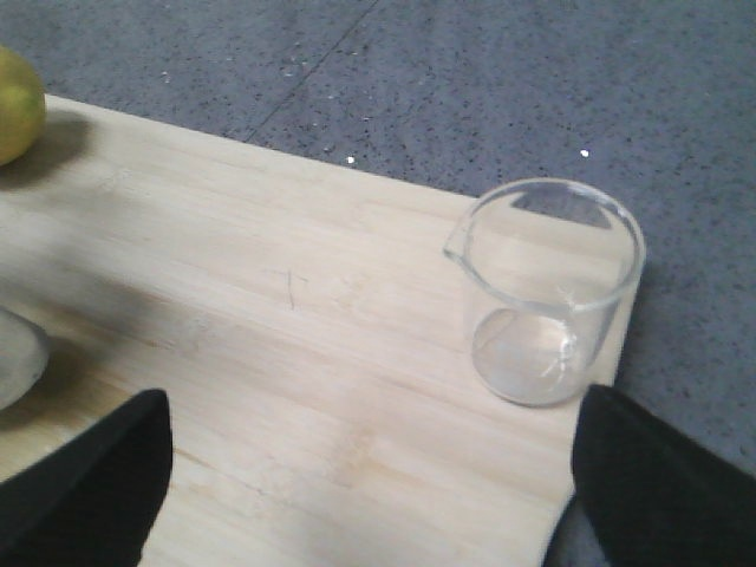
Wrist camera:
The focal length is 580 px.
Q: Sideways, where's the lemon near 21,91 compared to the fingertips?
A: Looks like 168 millimeters left.
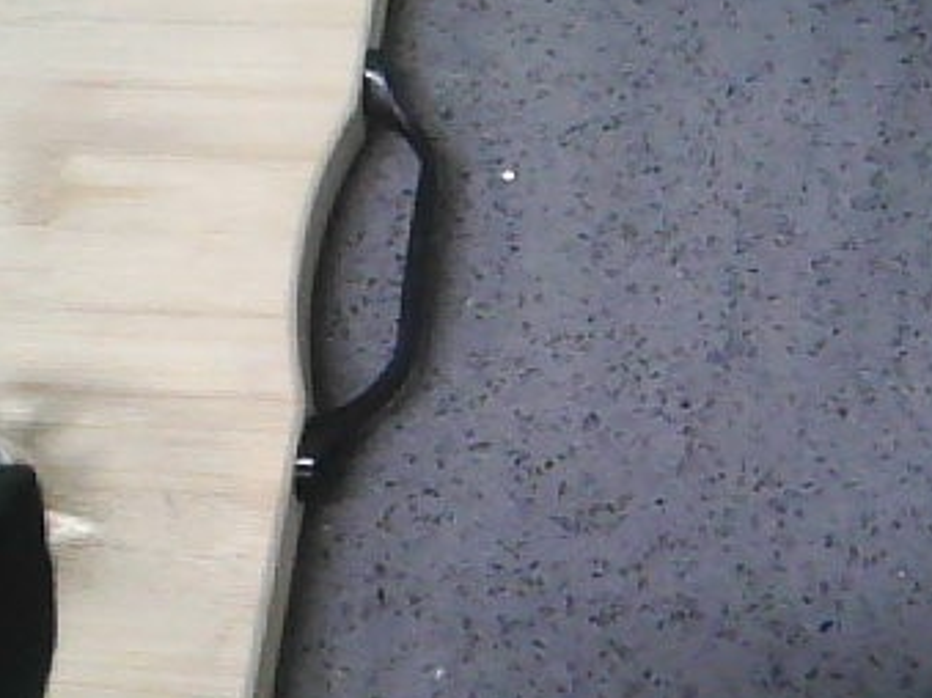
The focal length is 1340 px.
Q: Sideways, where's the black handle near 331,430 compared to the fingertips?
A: Looks like 51 millimeters left.
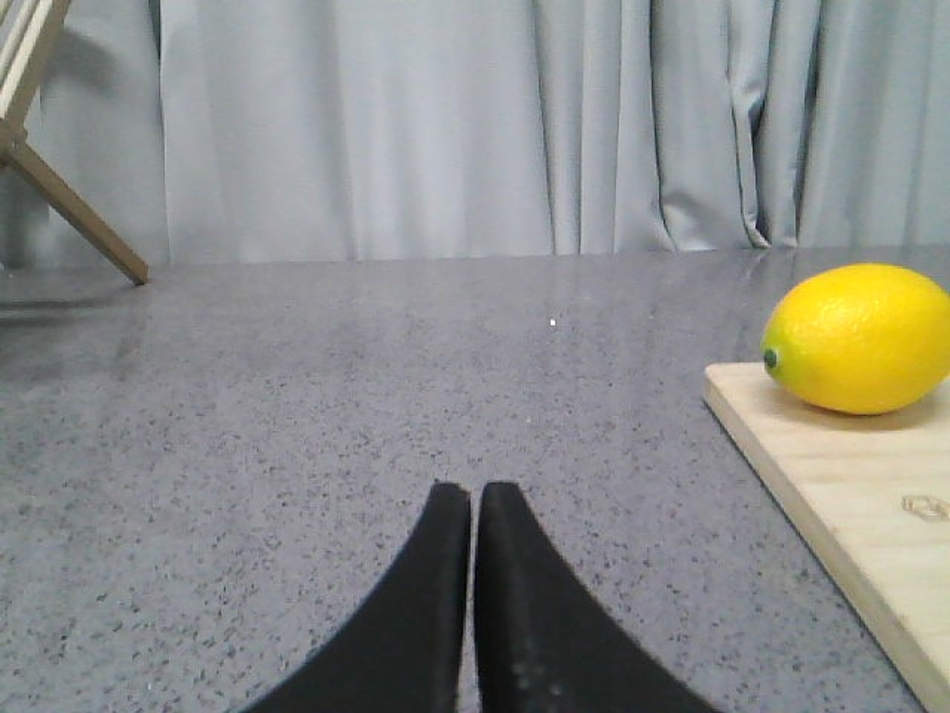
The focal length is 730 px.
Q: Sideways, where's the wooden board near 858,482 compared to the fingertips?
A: Looks like 148 millimeters right.
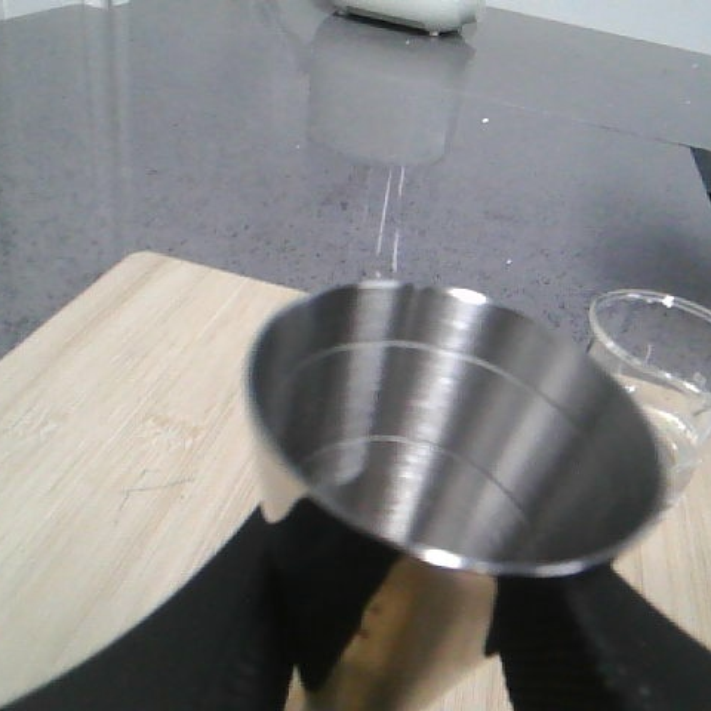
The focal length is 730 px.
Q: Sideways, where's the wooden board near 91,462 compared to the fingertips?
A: Looks like 93 millimeters left.
